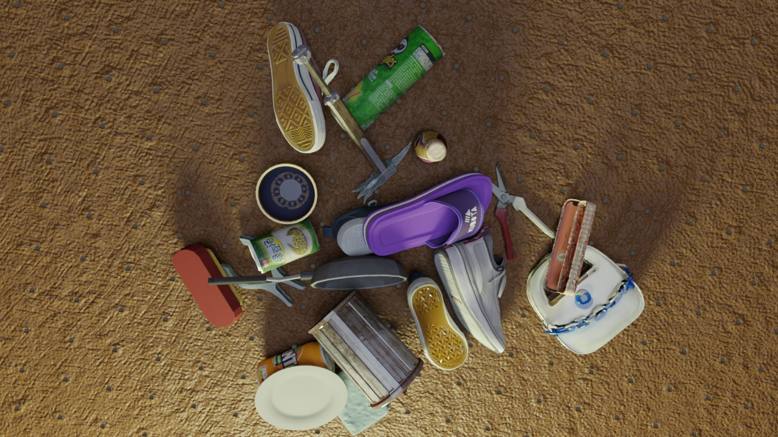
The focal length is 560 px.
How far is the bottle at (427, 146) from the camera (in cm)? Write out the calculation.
Edges: (412, 146), (446, 146)
Actual size across the view ≈ 6.1 cm
Size in pixels = 446 − 412 = 34 px
Distance from the camera = focal length × actual size ÷ size in pixels = 560 × 6.1 ÷ 34 = 100.5 cm
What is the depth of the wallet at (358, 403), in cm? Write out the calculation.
Edges: (338, 372), (388, 412)
Actual size across the view ≈ 13.2 cm
Size in pixels = √((388 − 338)² + (412 − 372)²) = 64 px
Distance from the camera = focal length × actual size ÷ size in pixels = 560 × 13.2 ÷ 64 = 115.5 cm
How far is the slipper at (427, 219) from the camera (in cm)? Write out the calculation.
Edges: (366, 243), (492, 189)
Actual size across the view ≈ 24.5 cm
Size in pixels = √((492 − 366)² + (243 − 189)²) = 137 px
Distance from the camera = focal length × actual size ÷ size in pixels = 560 × 24.5 ÷ 137 = 100.1 cm
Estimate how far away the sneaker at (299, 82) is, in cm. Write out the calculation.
Edges: (291, 23), (304, 153)
Actual size across the view ≈ 23.5 cm
Size in pixels = √((304 − 291)² + (153 − 23)²) = 131 px
Distance from the camera = focal length × actual size ÷ size in pixels = 560 × 23.5 ÷ 131 = 100.5 cm
